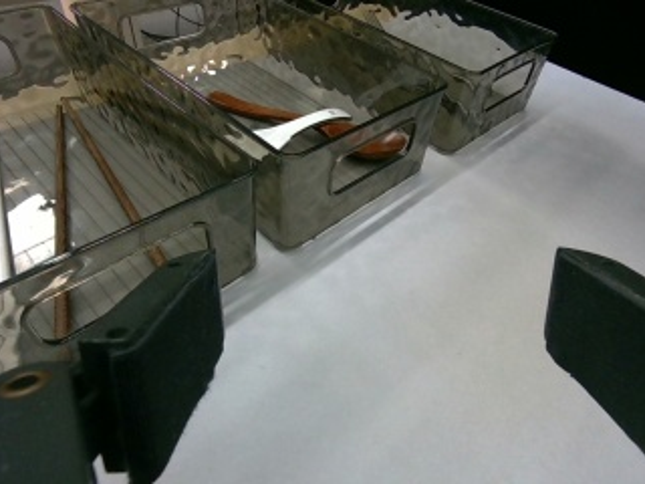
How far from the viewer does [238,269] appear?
26.3 centimetres

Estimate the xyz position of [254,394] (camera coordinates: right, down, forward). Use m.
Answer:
(-0.034, 0.076, 0.221)

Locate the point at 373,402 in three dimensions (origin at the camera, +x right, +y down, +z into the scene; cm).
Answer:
(2.6, 8.2, 22.2)

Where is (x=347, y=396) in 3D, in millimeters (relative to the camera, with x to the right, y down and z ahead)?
(13, 79, 223)

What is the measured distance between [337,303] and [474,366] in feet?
0.282

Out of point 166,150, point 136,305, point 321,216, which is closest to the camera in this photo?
point 136,305

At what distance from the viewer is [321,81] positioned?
42.5cm

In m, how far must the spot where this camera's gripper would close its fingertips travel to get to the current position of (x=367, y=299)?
0.157

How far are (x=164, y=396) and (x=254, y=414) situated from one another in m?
0.155

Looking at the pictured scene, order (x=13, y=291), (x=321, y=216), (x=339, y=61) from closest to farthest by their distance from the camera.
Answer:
(x=13, y=291), (x=321, y=216), (x=339, y=61)

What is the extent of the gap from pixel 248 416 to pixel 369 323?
0.084 metres

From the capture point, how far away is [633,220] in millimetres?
338

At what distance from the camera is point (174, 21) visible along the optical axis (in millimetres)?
417

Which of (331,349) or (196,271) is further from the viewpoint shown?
(331,349)

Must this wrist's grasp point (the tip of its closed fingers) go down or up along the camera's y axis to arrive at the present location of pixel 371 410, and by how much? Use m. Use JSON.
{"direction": "down", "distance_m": 0.077}

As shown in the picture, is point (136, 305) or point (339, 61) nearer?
point (136, 305)

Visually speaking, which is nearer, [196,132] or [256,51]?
[196,132]

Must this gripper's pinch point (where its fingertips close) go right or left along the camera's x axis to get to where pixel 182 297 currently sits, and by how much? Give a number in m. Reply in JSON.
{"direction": "left", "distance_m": 0.041}

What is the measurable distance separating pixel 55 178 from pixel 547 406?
34.7 cm

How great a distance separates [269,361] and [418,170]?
0.201 meters

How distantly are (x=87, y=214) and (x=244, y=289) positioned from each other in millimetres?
121

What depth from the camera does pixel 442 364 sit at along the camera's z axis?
0.239 m

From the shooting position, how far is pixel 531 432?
0.706ft

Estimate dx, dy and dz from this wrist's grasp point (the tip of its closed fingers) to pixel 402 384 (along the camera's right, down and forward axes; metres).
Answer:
(0.025, 0.068, 0.117)

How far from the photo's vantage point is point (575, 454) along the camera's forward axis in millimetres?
208

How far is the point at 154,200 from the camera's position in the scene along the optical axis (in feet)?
1.015

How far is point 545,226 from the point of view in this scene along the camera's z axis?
325 mm
